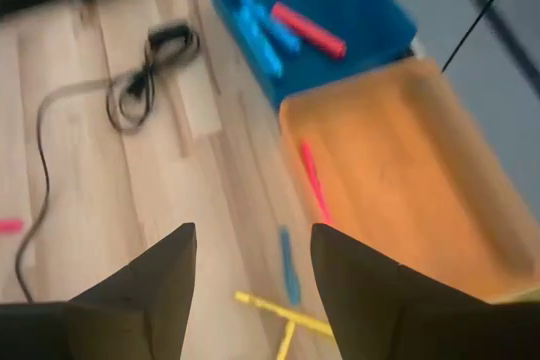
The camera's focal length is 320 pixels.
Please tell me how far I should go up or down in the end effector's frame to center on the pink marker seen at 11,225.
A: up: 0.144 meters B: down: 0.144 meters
B
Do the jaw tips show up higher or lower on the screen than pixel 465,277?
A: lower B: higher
B
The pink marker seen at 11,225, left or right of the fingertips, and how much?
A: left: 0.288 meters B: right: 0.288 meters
A
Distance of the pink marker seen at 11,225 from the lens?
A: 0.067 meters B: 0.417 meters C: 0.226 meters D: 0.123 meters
B
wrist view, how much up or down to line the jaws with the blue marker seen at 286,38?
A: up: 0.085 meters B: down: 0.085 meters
A
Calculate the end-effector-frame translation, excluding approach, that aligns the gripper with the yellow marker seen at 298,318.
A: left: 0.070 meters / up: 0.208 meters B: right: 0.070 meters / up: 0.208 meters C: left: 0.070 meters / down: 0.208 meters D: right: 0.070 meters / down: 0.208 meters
D
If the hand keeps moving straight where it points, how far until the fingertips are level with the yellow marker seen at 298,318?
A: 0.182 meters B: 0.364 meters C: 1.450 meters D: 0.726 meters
A
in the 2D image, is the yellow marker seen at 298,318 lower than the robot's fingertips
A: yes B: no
A
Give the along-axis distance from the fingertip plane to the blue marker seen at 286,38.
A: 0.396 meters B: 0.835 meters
A
